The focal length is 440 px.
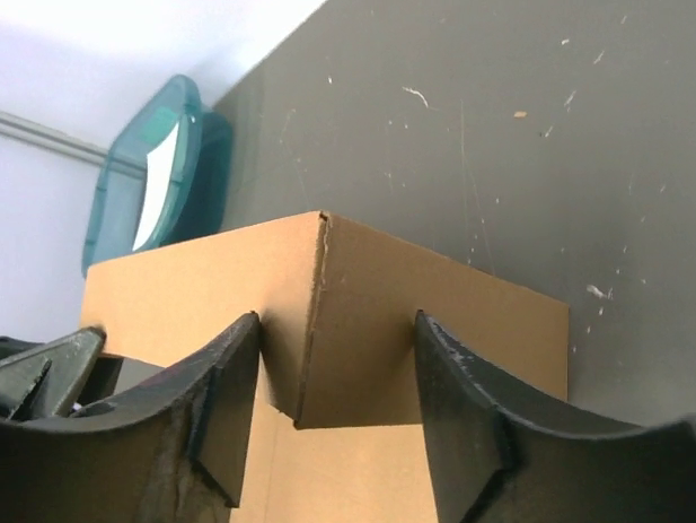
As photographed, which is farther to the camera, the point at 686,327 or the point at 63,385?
the point at 63,385

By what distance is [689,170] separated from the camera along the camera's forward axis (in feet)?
0.711

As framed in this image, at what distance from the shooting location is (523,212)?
277 mm

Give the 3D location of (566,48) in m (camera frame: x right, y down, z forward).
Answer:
(0.140, -0.137, 0.280)

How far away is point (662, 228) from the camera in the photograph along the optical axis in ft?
0.722

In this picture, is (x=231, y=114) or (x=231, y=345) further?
(x=231, y=114)

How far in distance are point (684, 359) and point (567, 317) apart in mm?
55

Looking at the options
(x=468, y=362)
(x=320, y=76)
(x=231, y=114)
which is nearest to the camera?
(x=468, y=362)

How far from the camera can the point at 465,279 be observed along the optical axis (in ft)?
0.562

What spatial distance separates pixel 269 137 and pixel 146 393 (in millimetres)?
493

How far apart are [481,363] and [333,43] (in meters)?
0.463

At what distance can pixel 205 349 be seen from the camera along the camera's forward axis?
110 mm

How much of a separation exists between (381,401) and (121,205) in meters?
0.799

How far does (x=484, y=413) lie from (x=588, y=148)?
0.233 metres

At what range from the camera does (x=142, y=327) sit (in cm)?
22.4

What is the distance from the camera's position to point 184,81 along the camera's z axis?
1.845 ft

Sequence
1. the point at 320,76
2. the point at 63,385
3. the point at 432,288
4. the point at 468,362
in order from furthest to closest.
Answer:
the point at 320,76 → the point at 63,385 → the point at 432,288 → the point at 468,362

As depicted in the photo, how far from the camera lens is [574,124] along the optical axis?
265mm

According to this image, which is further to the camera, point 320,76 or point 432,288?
point 320,76

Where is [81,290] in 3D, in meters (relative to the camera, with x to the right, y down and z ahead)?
(-0.484, 0.053, 0.800)

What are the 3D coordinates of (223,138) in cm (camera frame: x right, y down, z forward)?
(-17.3, -17.2, 61.7)

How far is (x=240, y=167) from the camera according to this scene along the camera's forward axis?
577mm

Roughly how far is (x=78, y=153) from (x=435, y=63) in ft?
2.494
